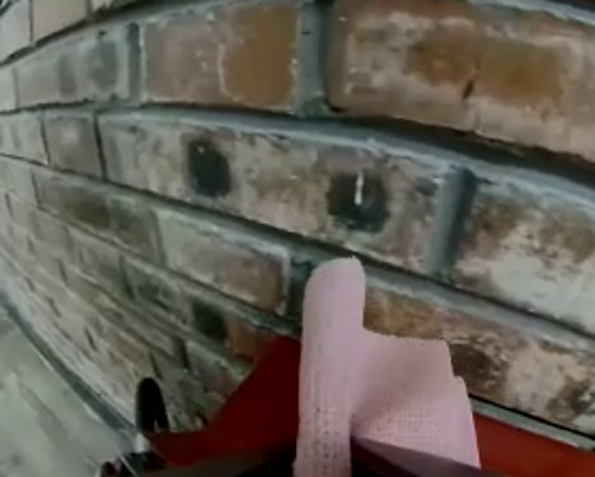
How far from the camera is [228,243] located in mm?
194

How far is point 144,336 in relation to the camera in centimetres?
32.0

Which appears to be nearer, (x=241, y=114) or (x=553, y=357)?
(x=553, y=357)

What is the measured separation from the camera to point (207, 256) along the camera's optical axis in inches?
8.24

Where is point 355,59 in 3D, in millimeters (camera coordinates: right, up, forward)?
(21, 70, 119)

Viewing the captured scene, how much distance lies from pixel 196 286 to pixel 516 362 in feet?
0.675

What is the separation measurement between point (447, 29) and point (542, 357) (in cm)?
14.0

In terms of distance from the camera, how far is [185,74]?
166 millimetres

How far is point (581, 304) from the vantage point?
0.099m

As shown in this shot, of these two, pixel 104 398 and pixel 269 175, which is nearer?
pixel 269 175

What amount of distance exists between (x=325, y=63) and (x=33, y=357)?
1125mm

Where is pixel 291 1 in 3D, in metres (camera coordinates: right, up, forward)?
(-0.004, 0.100, 0.124)

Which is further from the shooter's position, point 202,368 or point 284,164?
point 202,368

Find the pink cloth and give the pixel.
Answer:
(342, 370)

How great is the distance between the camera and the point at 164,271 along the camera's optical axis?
246 mm

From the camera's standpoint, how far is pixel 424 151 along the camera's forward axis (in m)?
0.118

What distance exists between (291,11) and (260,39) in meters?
0.019

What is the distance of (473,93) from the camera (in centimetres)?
10.1
